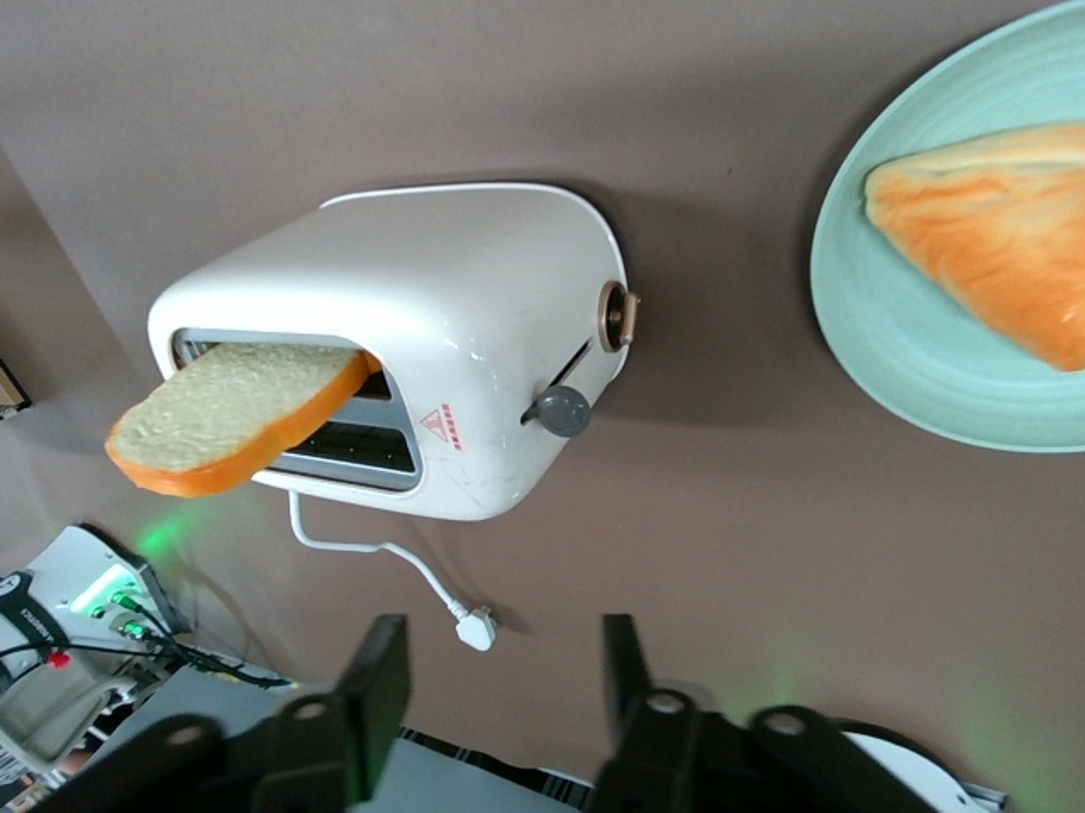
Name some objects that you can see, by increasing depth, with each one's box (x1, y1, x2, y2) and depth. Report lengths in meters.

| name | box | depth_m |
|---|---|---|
| bread slice | [865, 122, 1085, 371] | 0.261 |
| white toaster | [149, 183, 639, 520] | 0.271 |
| bread slice | [105, 344, 376, 496] | 0.286 |
| light green plate | [812, 2, 1085, 452] | 0.338 |

